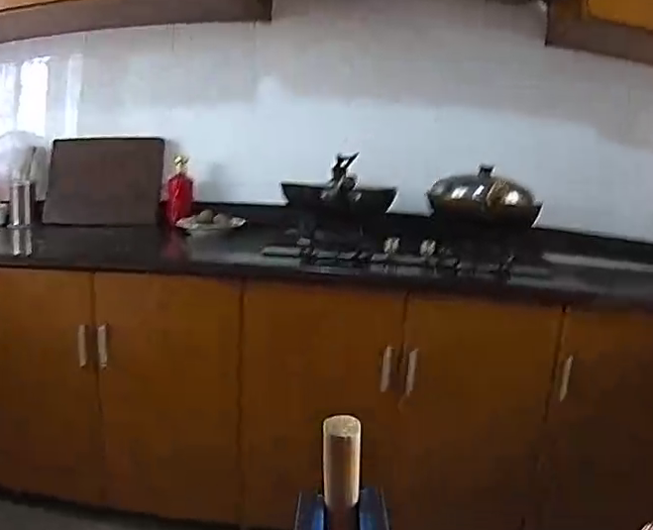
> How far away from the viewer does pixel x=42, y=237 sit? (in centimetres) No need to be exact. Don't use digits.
One hundred sixty-seven centimetres.
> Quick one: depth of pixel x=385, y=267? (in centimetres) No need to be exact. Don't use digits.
One hundred forty centimetres.
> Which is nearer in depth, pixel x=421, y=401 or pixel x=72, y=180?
Pixel x=421, y=401.
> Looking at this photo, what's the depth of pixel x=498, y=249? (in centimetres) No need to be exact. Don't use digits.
One hundred fifty-eight centimetres.
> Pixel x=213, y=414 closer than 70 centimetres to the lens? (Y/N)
N.
